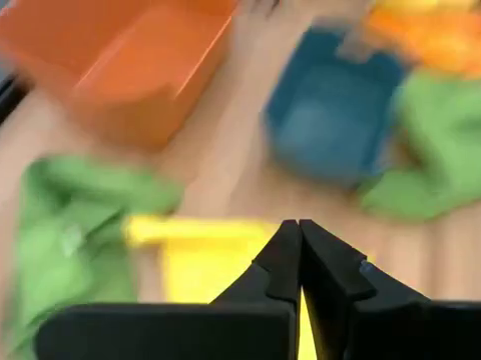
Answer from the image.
Query: What is the current distance between the fingertips and the green towel near (81, 193) (centimetres)? Digits only.
Result: 34.2
